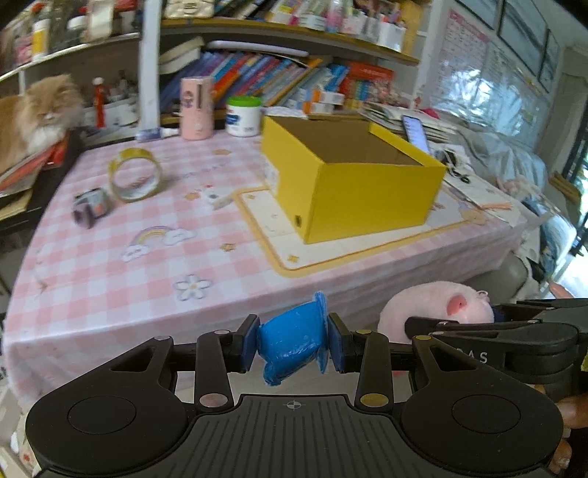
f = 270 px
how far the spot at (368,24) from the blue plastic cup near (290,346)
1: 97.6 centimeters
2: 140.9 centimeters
1
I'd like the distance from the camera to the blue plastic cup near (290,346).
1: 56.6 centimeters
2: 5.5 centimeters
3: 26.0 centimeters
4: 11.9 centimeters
4
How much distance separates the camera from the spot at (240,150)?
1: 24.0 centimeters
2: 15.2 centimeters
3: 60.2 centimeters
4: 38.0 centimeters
3
